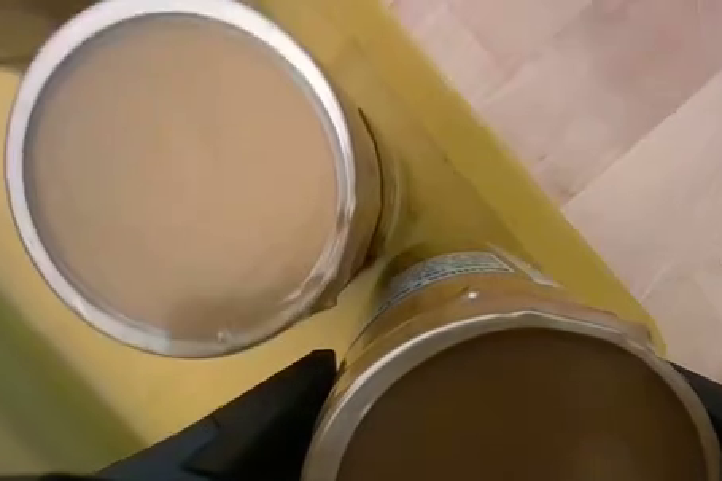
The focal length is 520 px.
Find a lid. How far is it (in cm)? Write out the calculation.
Position in the image: (180, 168)
Edge pixels: (7, 178), (352, 178)
Apparent size = 352 − 7 = 345 px
Physical size ≈ 5.5 cm
Depth = focal length × physical size ÷ apparent size = 520 × 5.5 ÷ 345 = 8.3 cm
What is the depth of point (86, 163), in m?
0.08
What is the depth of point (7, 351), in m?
0.19
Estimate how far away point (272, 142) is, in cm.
8.0
